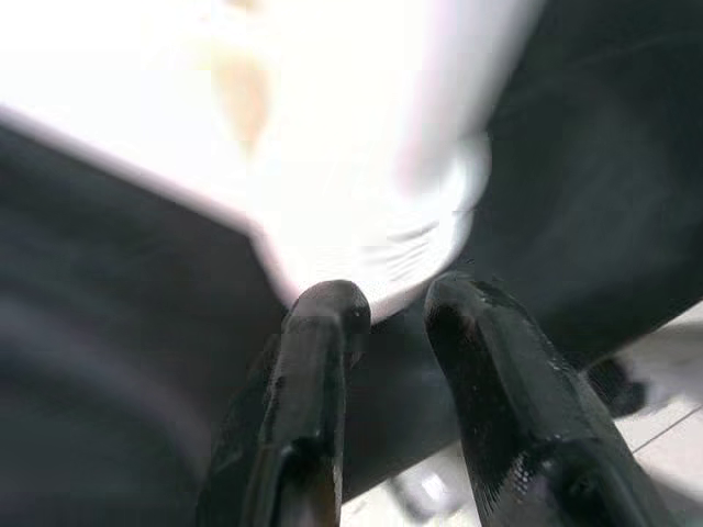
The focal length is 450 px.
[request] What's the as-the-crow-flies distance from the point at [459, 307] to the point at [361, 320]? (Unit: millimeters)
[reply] 21
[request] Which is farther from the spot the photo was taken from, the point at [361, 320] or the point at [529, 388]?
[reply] point at [361, 320]
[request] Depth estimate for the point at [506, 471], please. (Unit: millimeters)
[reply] 60
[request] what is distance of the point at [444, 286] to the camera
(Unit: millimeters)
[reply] 90
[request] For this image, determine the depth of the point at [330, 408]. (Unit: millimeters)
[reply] 60
